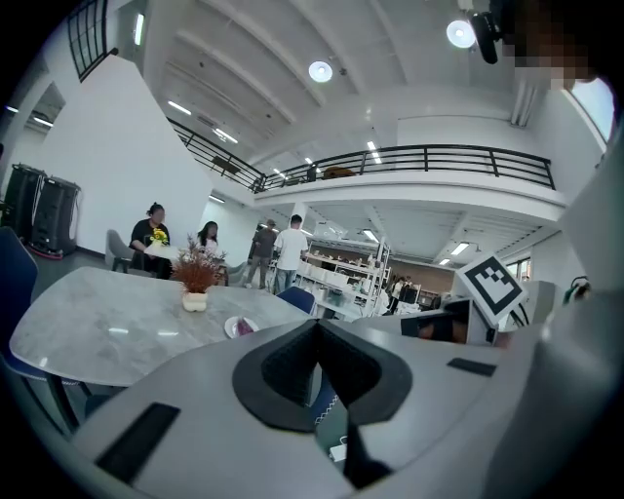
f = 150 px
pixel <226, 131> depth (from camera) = 537.4 cm
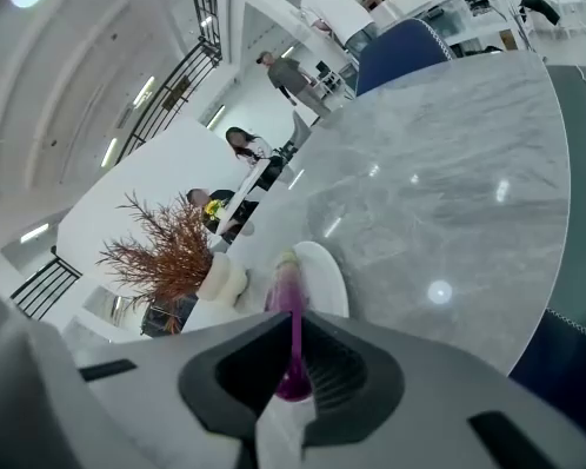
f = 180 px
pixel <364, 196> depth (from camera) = 21.2 cm
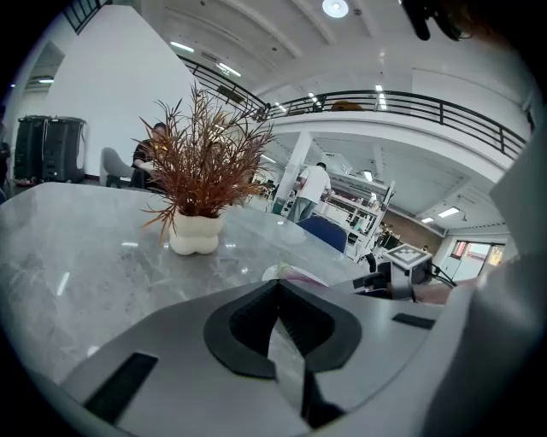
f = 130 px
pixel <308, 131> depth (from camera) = 265.7 cm
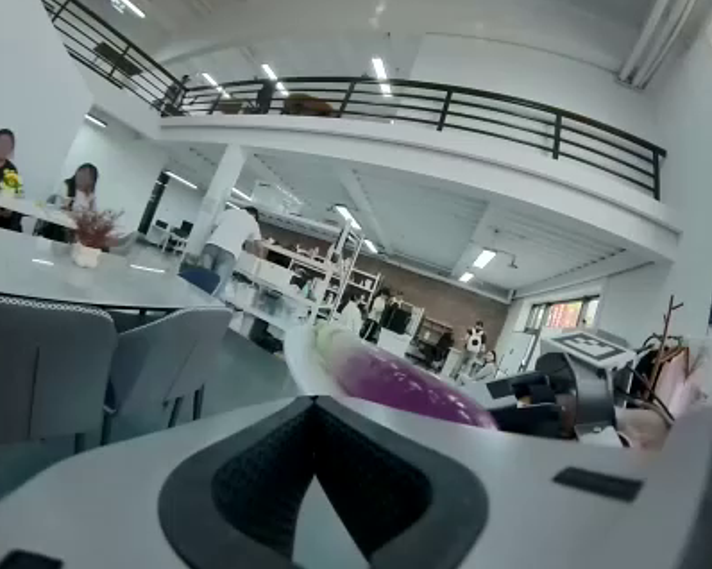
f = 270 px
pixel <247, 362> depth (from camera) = 251.1 cm
